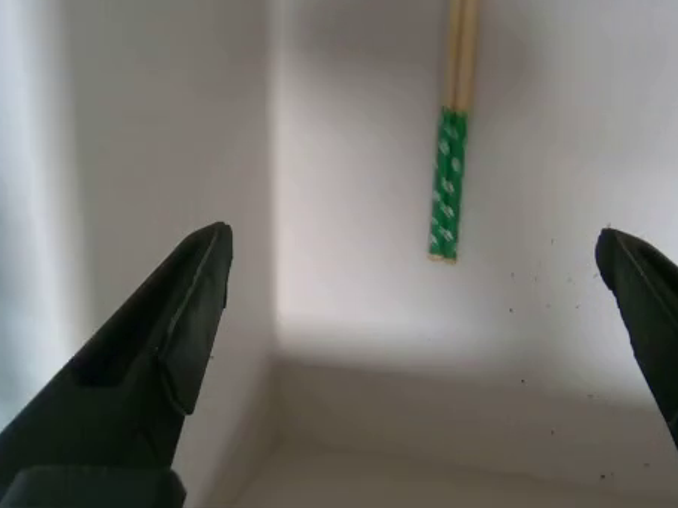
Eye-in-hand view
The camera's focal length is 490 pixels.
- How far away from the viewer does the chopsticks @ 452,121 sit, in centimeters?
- Maybe 23.2 centimeters.
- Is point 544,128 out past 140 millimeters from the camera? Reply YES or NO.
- YES.
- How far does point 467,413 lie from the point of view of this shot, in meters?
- Maybe 0.276 meters.
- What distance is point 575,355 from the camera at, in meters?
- That's 0.247 meters.
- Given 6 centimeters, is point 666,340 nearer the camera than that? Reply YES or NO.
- NO.
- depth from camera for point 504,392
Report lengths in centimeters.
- 26.5 centimeters.
